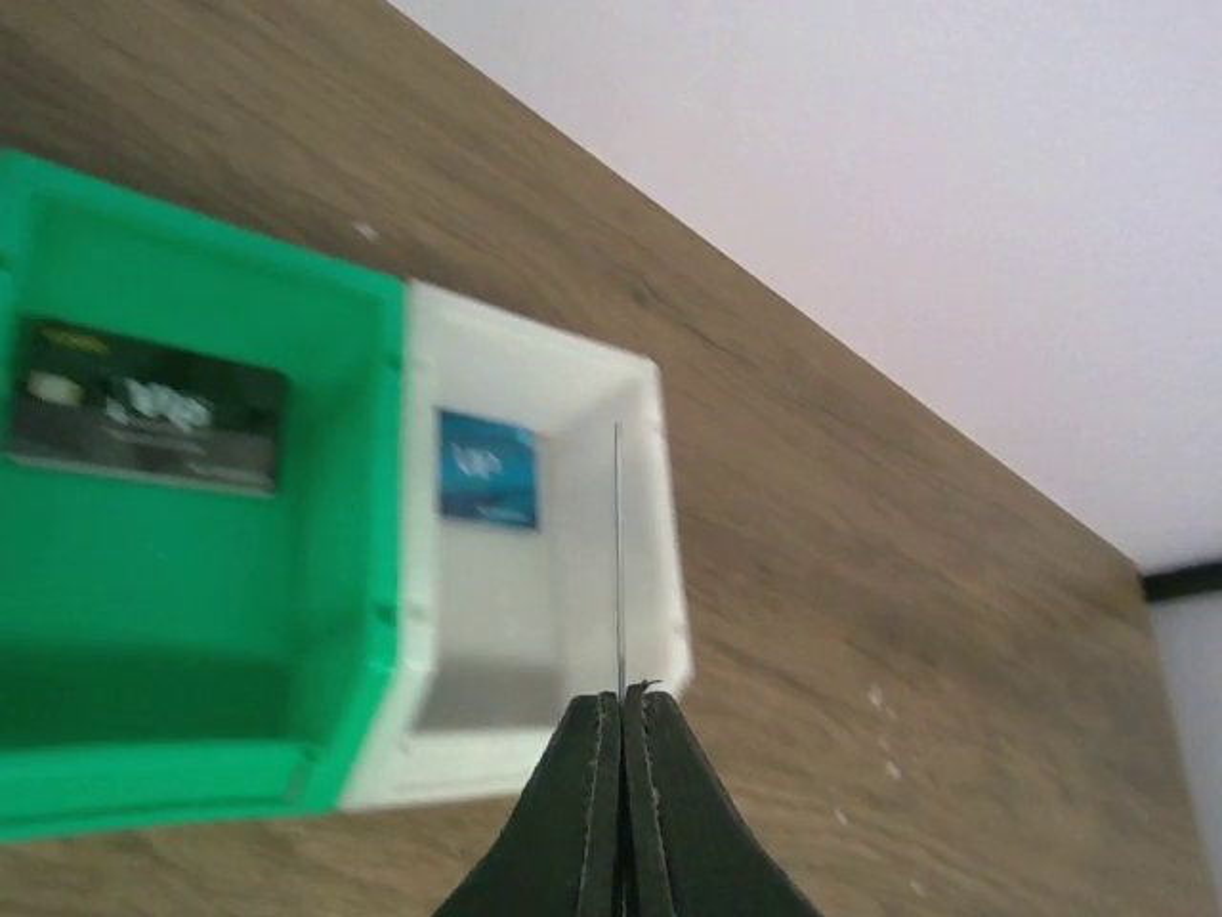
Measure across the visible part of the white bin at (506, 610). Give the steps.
Physical size ≈ 18.4 cm
Edges: (509, 792), (569, 335)
Size in pixels = √((569 - 509)² + (792 - 335)²) = 461 px
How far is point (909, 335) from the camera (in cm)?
61.0
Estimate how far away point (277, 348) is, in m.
0.293
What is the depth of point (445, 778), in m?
0.265
